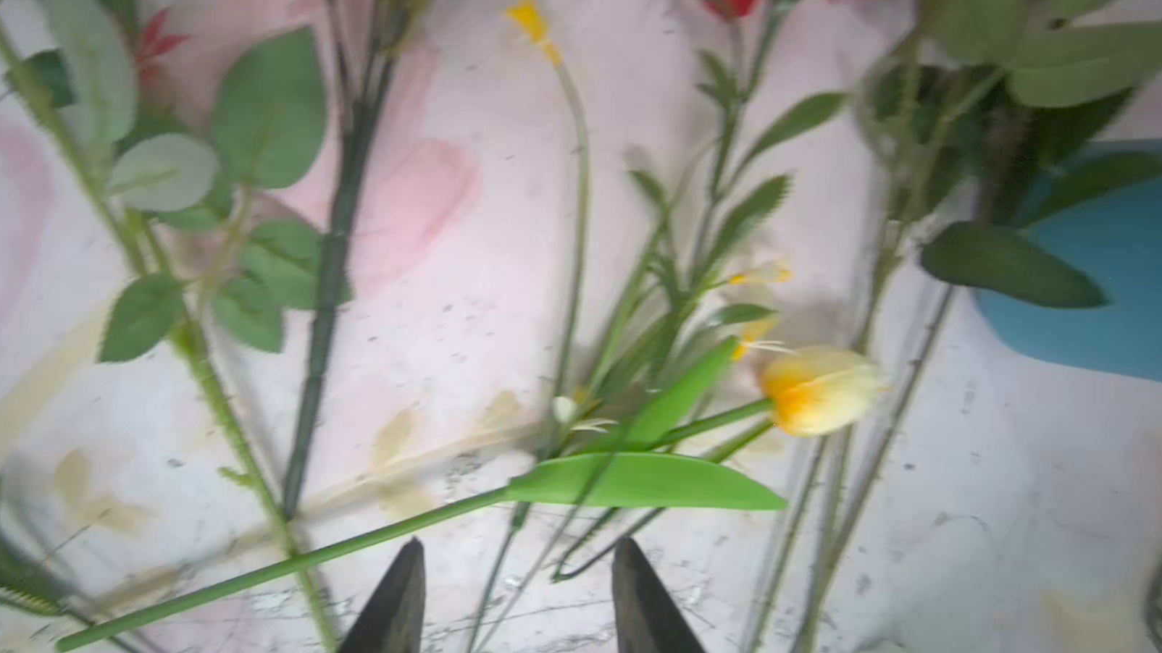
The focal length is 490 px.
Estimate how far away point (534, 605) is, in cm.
22.3
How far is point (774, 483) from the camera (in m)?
0.24
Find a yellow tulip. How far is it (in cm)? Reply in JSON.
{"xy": [819, 390], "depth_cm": 19.9}
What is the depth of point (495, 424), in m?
0.21
